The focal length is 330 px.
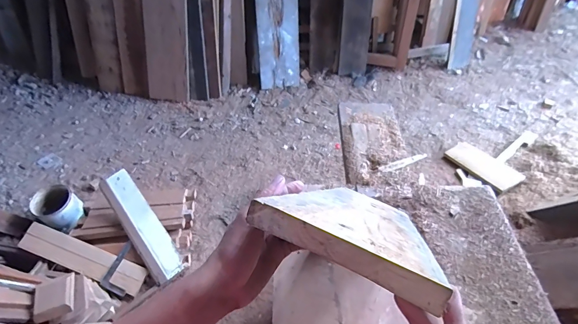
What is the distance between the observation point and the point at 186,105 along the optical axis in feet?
7.242

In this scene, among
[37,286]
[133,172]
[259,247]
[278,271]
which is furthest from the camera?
[133,172]

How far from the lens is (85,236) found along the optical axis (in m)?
1.487

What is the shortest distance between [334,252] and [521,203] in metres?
1.707

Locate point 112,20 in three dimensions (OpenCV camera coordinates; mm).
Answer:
(-1085, -876, 2018)

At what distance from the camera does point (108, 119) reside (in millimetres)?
2106

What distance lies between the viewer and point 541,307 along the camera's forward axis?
0.735 m

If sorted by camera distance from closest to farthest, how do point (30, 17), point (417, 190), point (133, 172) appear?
point (417, 190)
point (133, 172)
point (30, 17)

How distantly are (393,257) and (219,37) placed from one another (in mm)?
2112

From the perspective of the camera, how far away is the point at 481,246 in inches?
33.03

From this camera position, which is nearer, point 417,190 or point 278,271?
point 278,271

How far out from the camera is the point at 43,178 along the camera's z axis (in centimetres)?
182.1

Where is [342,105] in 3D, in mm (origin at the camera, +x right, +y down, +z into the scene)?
(199, -210, 1220)

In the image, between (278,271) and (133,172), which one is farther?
(133,172)

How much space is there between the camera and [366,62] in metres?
2.334

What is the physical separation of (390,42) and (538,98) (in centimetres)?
107.1

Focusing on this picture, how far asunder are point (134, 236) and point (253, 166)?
2.325 ft

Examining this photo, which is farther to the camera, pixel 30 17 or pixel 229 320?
pixel 30 17

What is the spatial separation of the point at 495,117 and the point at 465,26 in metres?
0.695

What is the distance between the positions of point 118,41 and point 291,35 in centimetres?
110.8

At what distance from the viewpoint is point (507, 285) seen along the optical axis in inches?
30.42

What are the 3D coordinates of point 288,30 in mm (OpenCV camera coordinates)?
(-2, -873, 2171)

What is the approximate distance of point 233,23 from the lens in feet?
6.912
